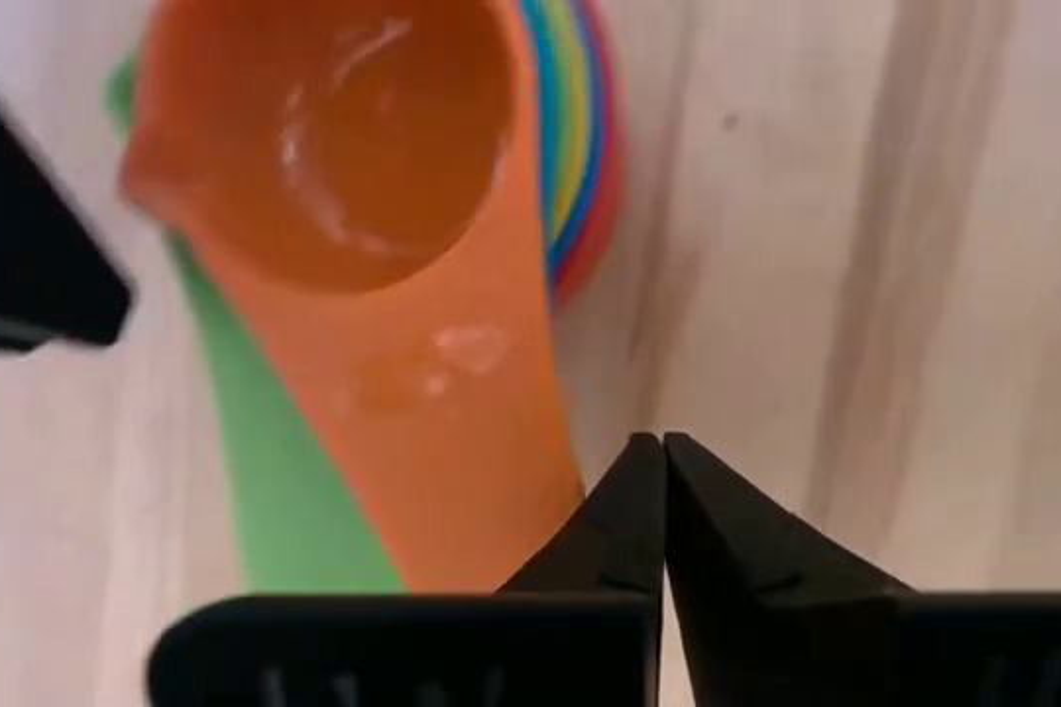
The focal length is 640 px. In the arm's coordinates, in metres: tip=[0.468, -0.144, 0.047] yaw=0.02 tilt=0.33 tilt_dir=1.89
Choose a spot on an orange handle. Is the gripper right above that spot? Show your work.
Orange handle: at (564, 472)
Where the gripper would land: (668, 431)
Offset right in the image ≈ -0.015 m
Offset up in the image ≈ 0.003 m
Image right, in the arm's axes = (cos(yaw), sin(yaw)) = (cos(0.02), sin(0.02)) = (1.000, 0.020)
Image up, in the arm's axes = (-sin(yaw), cos(yaw)) = (-0.020, 1.000)
Move = offset right * image right + offset up * image up = -0.015 * (1.000, 0.020) + 0.003 * (-0.020, 1.000) = (-0.015, 0.003) m
Target = tip + move = (0.468, -0.144) + (-0.015, 0.003) = (0.453, -0.141) m
Distance to move = sqrt((-0.015)^2 + 0.003^2) = 0.015 m
Lined up (within 0.02 m)? 0.015 < 0.02, so yes
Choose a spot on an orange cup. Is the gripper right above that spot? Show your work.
Orange cup: at (348, 138)
Where the gripper would land: (668, 431)
Offset right in the image ≈ -0.056 m
Offset up in the image ≈ 0.059 m
Image right, in the arm's axes = (cos(yaw), sin(yaw)) = (cos(0.02), sin(0.02)) = (1.000, 0.020)
Image up, in the arm's axes = (-sin(yaw), cos(yaw)) = (-0.020, 1.000)
Move = offset right * image right + offset up * image up = -0.056 * (1.000, 0.020) + 0.059 * (-0.020, 1.000) = (-0.057, 0.058) m
Target = tip + move = (0.468, -0.144) + (-0.057, 0.058) = (0.411, -0.086) m
Distance to move = sqrt((-0.057)^2 + 0.058^2) = 0.081 m
Lined up (within 0.02 m)? 0.081 >= 0.02, so no
